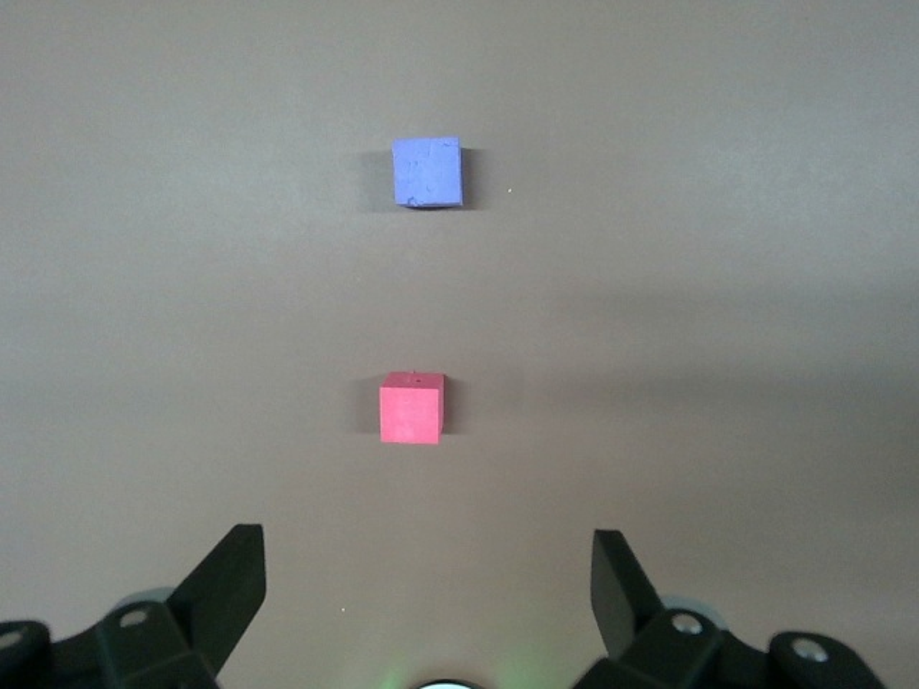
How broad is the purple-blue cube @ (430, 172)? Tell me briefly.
Close to 6.5 centimeters.

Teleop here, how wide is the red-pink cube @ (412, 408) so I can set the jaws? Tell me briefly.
It's about 6.6 centimeters across.

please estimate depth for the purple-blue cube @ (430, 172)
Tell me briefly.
Around 51.5 centimeters.

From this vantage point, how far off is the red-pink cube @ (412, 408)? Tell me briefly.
Around 56.5 centimeters.

